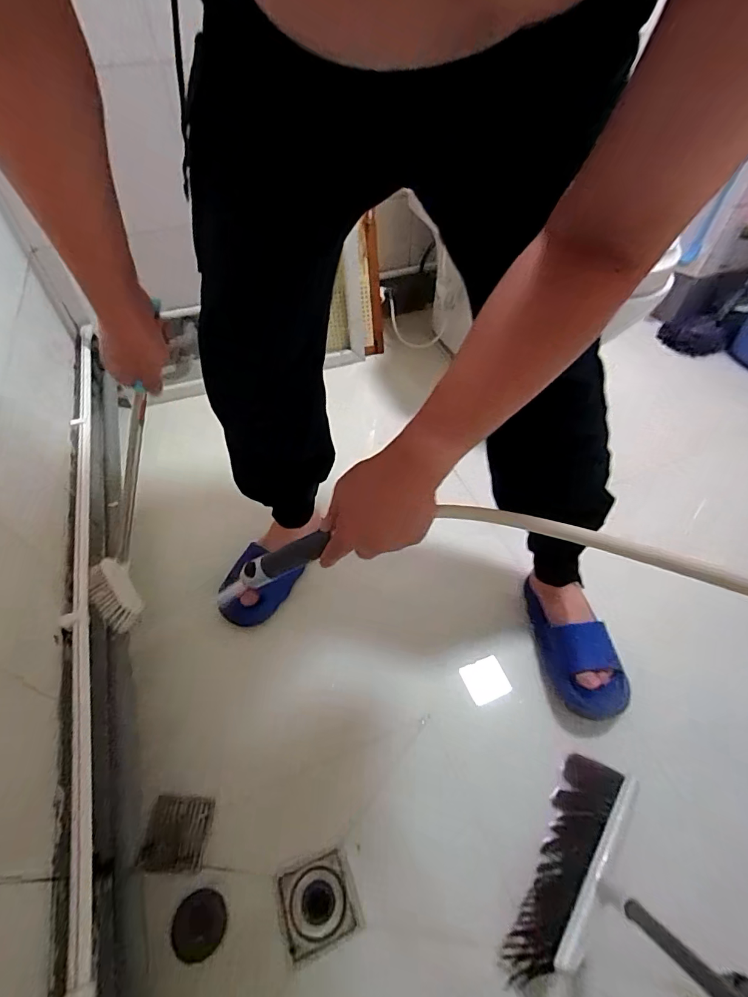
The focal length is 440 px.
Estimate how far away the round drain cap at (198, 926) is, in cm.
59.3
